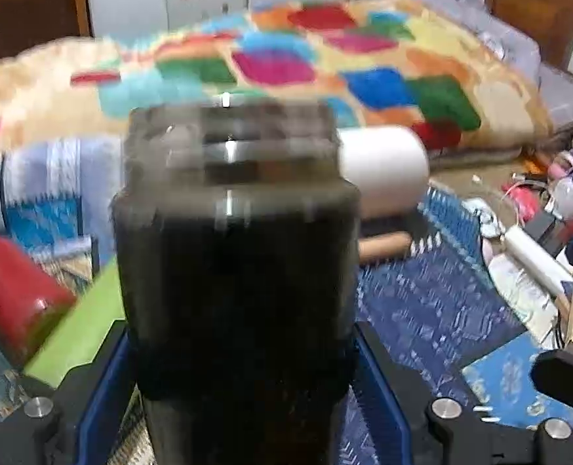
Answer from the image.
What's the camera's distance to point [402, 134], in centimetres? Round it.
It's 35 centimetres away.
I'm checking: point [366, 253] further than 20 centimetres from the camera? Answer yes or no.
yes
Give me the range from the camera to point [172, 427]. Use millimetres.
About 95 millimetres from the camera.
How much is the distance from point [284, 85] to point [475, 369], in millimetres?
That's roughly 615 millimetres.
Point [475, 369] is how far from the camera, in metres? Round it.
About 0.26 metres from the camera.
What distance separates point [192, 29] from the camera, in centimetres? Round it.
98 centimetres from the camera.
